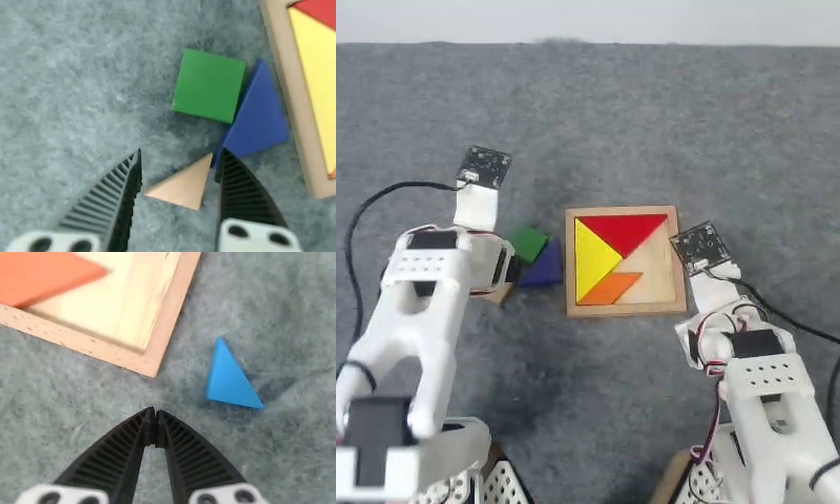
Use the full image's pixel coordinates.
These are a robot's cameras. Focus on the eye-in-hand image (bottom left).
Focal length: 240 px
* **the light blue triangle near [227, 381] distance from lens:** 13 centimeters.
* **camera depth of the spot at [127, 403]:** 13 centimeters.
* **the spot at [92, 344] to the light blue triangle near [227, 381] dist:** 7 centimeters.
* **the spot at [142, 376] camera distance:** 13 centimeters.
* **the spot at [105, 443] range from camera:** 9 centimeters.
